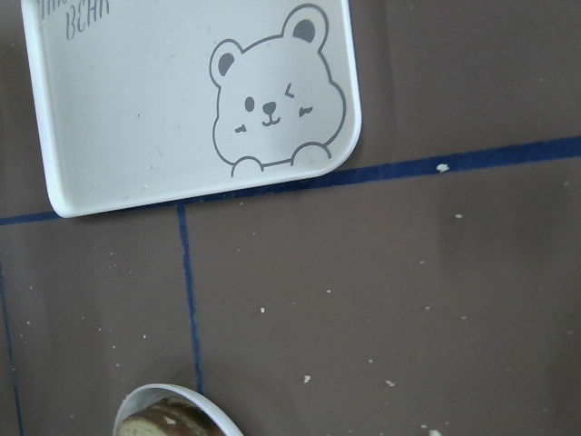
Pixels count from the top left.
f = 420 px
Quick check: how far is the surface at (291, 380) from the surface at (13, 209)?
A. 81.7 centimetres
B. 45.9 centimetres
B
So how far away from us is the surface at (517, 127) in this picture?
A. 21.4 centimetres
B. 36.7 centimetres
A
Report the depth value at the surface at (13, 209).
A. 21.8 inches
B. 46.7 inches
A
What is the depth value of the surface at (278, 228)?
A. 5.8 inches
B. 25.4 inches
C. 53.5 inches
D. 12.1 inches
D
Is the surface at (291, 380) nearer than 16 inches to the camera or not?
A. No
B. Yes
B
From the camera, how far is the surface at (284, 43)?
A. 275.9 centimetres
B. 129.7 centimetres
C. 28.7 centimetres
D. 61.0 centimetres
C
